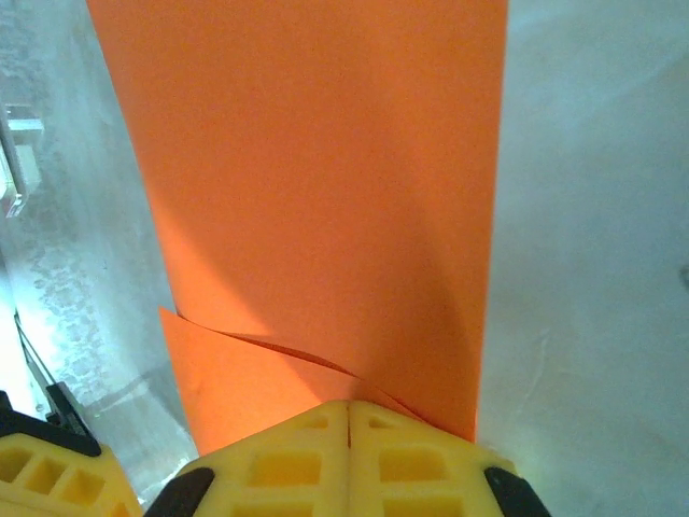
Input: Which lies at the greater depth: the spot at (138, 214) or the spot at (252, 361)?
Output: Of the spot at (138, 214) and the spot at (252, 361), the one with the larger depth is the spot at (138, 214).
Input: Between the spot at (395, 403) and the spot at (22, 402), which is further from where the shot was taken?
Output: When the spot at (22, 402) and the spot at (395, 403) are compared by camera distance, the farther is the spot at (22, 402).
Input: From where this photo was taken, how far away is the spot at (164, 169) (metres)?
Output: The spot at (164, 169) is at a depth of 0.139 m.
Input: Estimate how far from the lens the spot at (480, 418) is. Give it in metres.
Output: From the lens, the spot at (480, 418) is about 0.071 m away.
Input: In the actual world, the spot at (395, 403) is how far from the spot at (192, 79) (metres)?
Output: The spot at (395, 403) and the spot at (192, 79) are 0.100 m apart.
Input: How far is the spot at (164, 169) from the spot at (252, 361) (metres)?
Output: A string stretched from the spot at (164, 169) to the spot at (252, 361) would measure 0.070 m.
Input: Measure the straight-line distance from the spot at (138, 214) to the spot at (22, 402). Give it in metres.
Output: distance from the spot at (138, 214) to the spot at (22, 402) is roughly 0.627 m
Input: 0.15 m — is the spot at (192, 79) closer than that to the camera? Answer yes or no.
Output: yes
